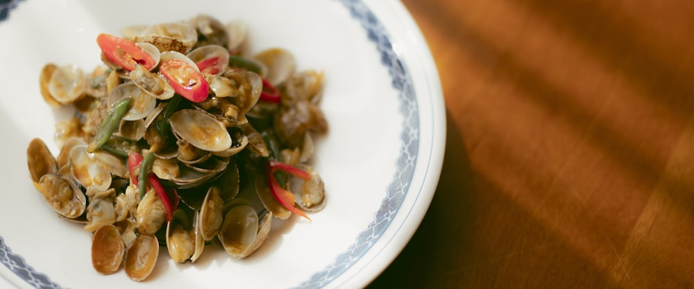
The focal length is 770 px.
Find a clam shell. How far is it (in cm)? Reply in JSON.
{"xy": [200, 130], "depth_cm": 42.8}
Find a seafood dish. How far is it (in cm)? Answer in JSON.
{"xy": [180, 144], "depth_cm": 42.4}
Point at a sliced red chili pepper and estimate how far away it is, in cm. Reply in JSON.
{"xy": [123, 52], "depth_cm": 44.1}
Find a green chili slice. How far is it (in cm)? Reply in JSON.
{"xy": [110, 123], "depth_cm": 43.6}
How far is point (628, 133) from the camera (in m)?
0.52
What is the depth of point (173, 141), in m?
0.44
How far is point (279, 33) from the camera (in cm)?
52.4
